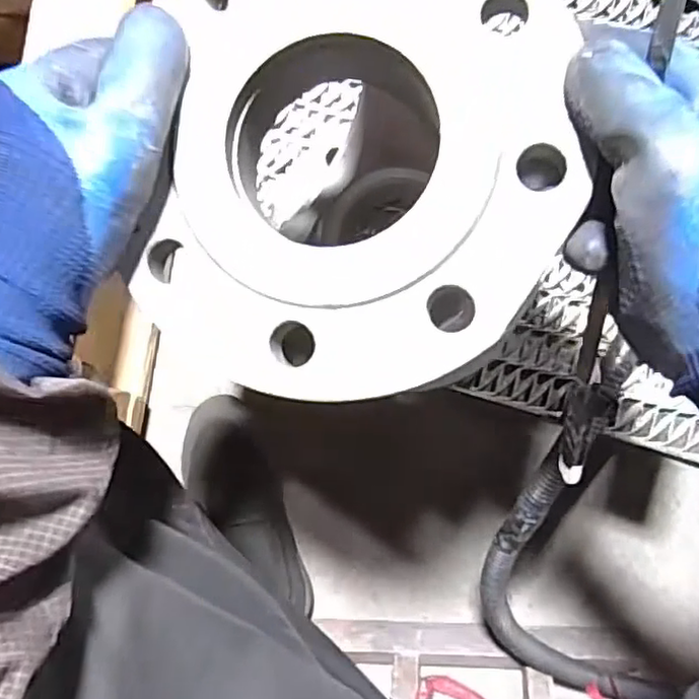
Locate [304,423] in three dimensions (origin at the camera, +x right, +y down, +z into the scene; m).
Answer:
(-0.045, 0.076, 0.675)

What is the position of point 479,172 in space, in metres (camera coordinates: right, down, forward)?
(0.047, -0.064, 0.233)

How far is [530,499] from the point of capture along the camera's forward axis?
0.454 m

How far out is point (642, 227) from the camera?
0.625 feet

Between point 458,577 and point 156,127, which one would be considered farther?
point 458,577

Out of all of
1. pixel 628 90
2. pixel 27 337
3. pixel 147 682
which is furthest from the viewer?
pixel 147 682

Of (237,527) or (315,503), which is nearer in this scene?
(237,527)

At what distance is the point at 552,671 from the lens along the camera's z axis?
1.900 feet

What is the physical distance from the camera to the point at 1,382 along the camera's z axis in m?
0.212

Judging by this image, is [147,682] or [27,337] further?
[147,682]

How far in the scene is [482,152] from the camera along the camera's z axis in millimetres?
233

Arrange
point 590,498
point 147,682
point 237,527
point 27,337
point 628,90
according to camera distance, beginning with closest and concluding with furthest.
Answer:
point 628,90, point 27,337, point 147,682, point 237,527, point 590,498

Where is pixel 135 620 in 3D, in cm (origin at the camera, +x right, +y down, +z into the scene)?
(-9.5, 12.1, 30.0)

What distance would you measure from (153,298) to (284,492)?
0.239 meters

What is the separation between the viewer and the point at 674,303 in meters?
0.192

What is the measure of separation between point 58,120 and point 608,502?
59.4cm

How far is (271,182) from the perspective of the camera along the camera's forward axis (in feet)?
1.592

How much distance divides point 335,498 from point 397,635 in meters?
0.144

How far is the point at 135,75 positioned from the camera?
23.6 cm

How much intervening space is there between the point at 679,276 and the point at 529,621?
551 mm

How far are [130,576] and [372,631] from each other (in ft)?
1.317

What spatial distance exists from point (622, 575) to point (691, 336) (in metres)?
0.524

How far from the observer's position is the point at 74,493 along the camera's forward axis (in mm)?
246
